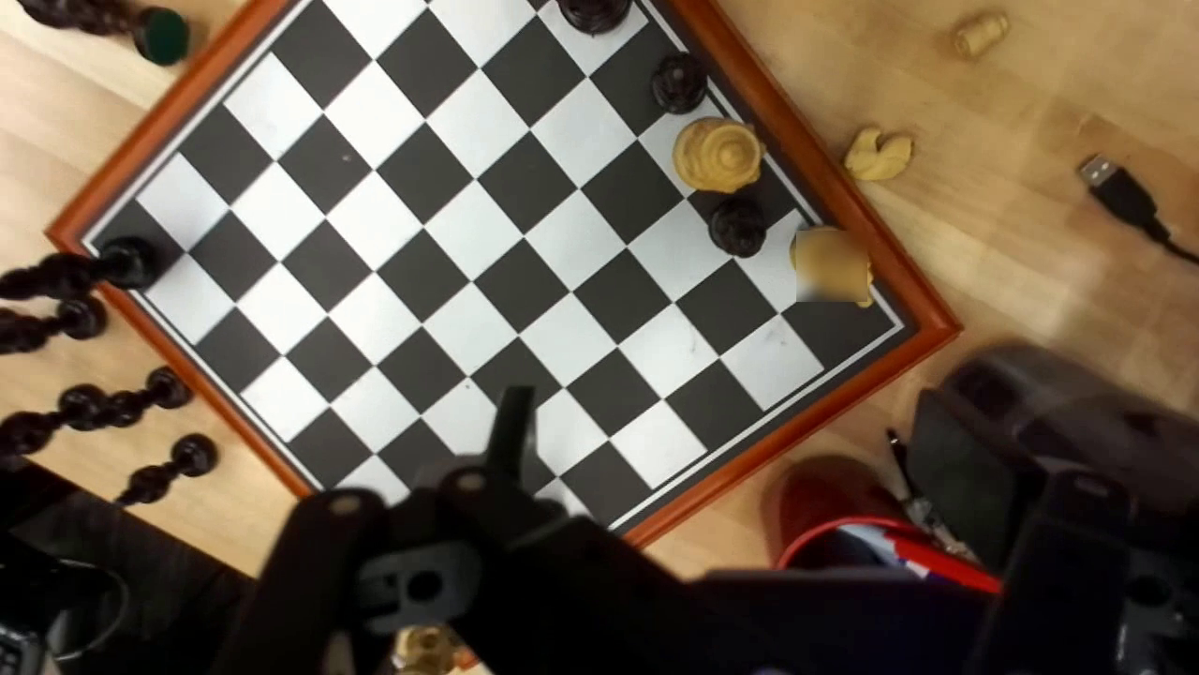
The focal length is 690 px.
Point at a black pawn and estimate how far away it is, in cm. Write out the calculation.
Position in the image: (680, 78)
Endpoints: (672, 55), (686, 112)
Size in pixels = √((686 − 672)² + (112 − 55)²) = 59 px
Actual size ≈ 2.7 cm
Depth = focal length × actual size / size in pixels = 690 × 2.7 / 59 = 31.6 cm
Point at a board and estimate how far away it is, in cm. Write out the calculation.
Position in the image: (414, 209)
Endpoints: (247, 440), (752, 55)
Size in pixels = √((752 − 247)² + (440 − 55)²) = 635 px
Actual size ≈ 36.5 cm
Depth = focal length × actual size / size in pixels = 690 × 36.5 / 635 = 39.7 cm
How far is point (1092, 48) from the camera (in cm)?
33.9
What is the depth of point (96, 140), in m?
0.402
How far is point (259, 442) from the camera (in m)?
0.422
